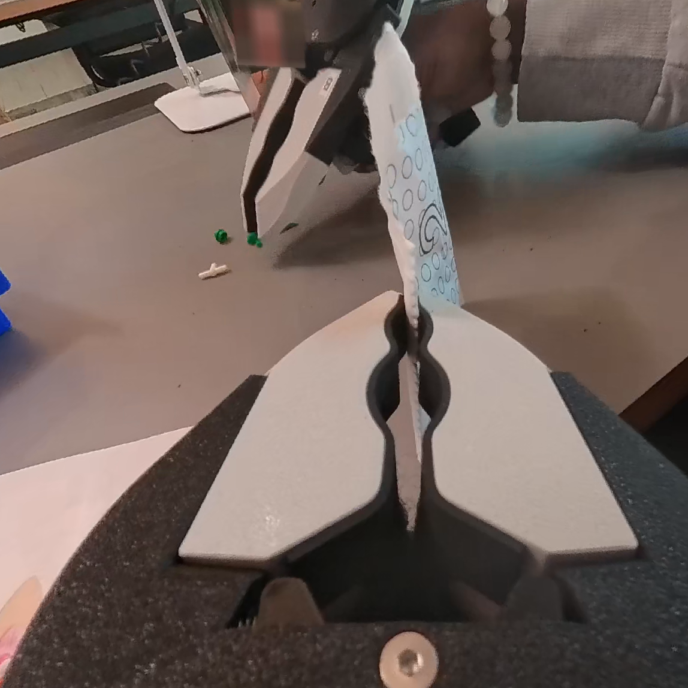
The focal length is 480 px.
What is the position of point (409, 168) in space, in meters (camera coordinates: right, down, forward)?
(0.018, -0.046, 0.122)

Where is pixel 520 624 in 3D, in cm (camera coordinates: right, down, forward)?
(2.1, 3.2, 5.4)

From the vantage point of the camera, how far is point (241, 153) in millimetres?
406

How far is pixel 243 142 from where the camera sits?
42.3cm

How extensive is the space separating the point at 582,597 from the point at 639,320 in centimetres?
15.5

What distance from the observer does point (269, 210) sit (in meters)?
0.25

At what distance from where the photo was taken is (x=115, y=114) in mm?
581

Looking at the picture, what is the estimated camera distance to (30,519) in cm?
19.1

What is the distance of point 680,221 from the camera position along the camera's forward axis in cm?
21.0

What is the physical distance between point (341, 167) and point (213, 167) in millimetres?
175

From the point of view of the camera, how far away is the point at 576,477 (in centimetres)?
7.0

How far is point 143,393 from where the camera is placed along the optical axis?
0.735 feet

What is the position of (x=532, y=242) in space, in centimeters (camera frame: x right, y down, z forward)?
(9.5, -5.1, 22.8)

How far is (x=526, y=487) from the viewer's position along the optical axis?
2.76 inches
